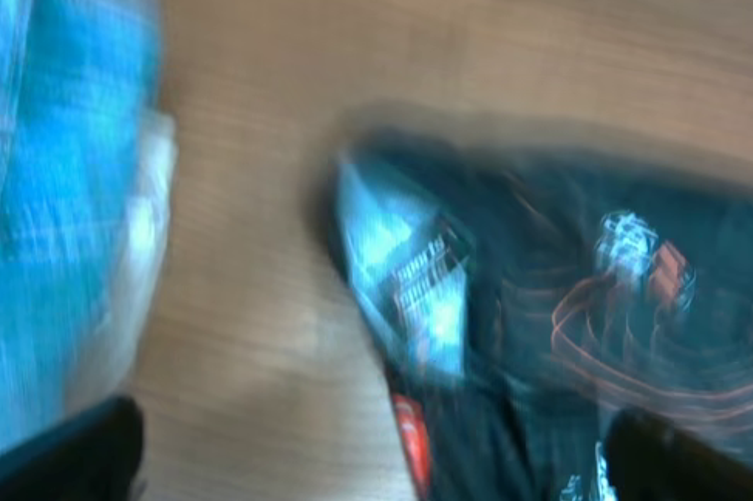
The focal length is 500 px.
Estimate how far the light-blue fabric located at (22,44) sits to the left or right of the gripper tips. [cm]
left by 11.9
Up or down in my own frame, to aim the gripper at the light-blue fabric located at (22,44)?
up
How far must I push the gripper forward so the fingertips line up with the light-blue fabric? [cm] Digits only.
10.9
